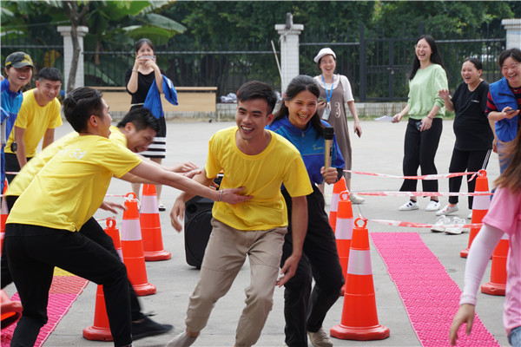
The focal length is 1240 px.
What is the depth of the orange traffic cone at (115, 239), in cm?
863.4
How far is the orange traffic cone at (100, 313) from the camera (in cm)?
806.9
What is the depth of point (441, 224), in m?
14.23
